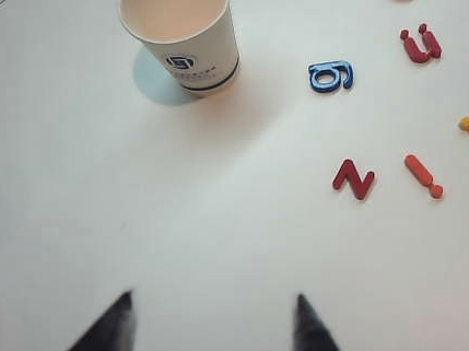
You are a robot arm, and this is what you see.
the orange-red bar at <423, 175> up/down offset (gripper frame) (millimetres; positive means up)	-110
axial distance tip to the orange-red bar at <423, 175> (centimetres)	19.8
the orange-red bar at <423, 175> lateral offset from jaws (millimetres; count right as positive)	112
